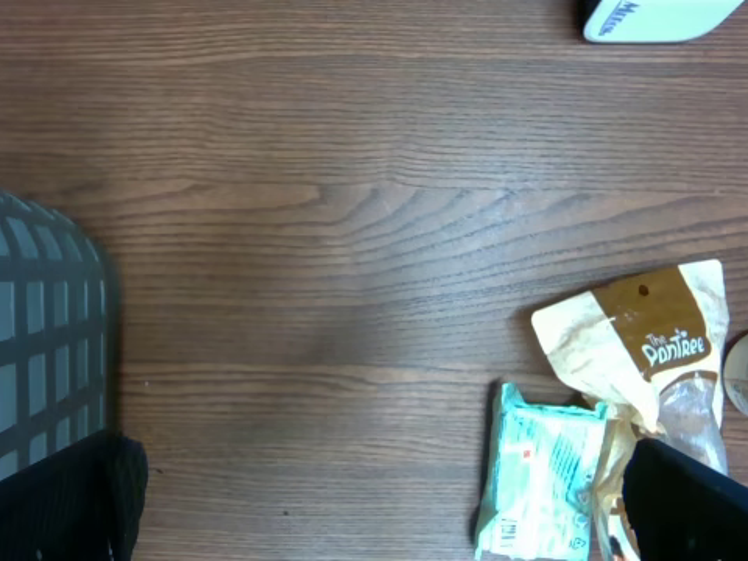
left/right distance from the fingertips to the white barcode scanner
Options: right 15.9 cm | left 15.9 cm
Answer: right 15.9 cm
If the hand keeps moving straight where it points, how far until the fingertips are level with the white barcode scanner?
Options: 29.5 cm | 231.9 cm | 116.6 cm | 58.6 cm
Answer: 29.5 cm
